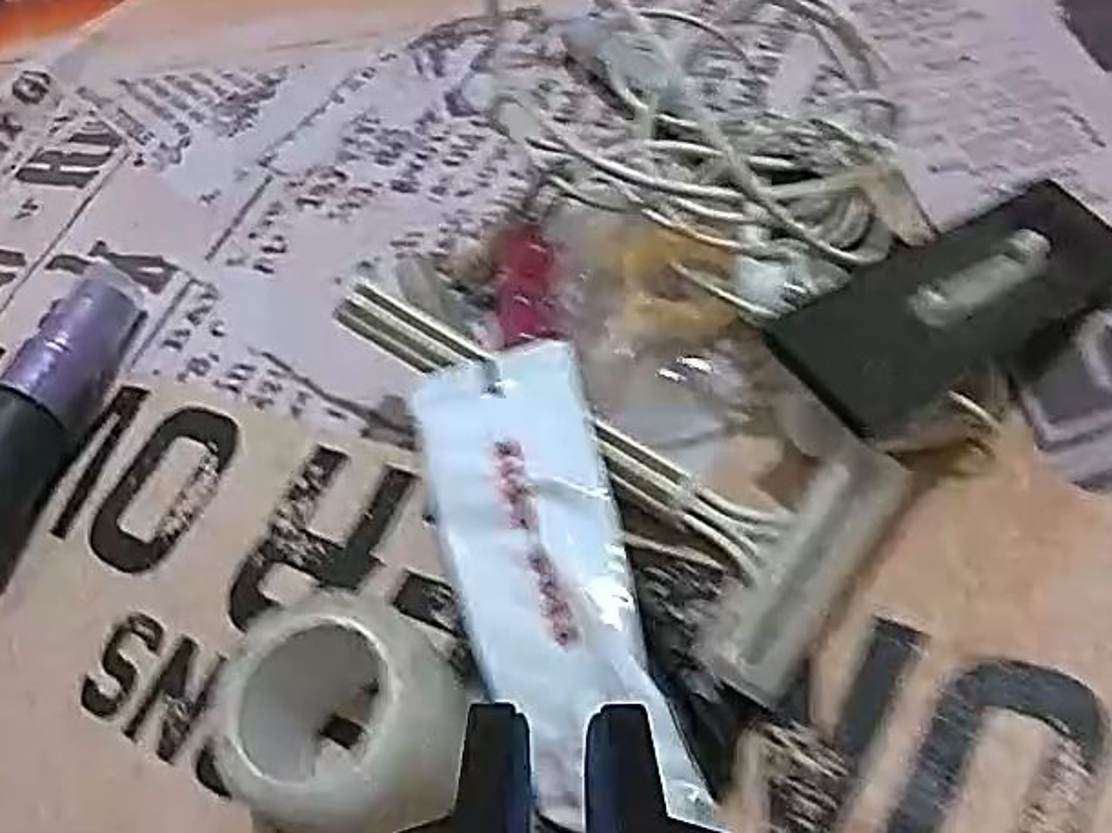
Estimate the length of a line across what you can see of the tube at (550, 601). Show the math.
Physical size ≈ 2.7 cm
Edge pixels: (466, 627), (632, 577)
Size in pixels = sqrt((632 - 466)^2 + (627 - 577)^2) = 173 px
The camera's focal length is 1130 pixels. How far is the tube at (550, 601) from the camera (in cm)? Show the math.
Distance = focal length * physical size / size in pixels = 1130 * 2.7 / 173 = 17.6 cm
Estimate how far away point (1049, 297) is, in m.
0.168
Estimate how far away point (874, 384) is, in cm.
15.6
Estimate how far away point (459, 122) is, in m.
0.268
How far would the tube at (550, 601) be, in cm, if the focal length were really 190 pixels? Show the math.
Distance = focal length * physical size / size in pixels = 190 * 2.7 / 173 = 3.0 cm
